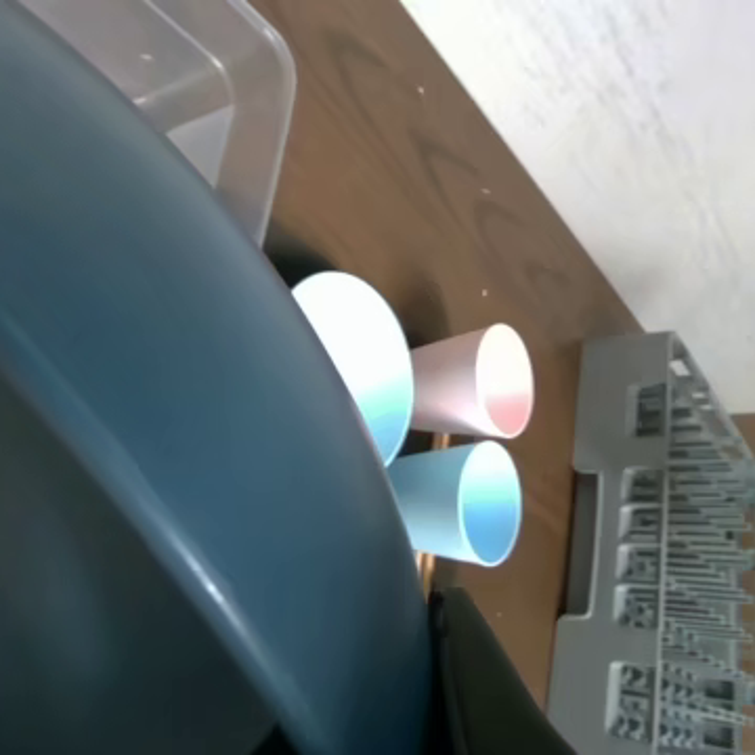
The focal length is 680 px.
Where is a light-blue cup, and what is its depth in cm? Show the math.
Location: (456, 483)
Edge pixels: (448, 450), (470, 561)
Size in pixels = √((470 − 448)² + (561 − 450)²) = 113 px
Real size ≈ 6.8 cm
Depth = focal length × real size / size in pixels = 680 × 6.8 / 113 = 40.9 cm
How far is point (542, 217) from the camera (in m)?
0.742
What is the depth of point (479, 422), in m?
0.444
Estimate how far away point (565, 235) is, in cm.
78.5
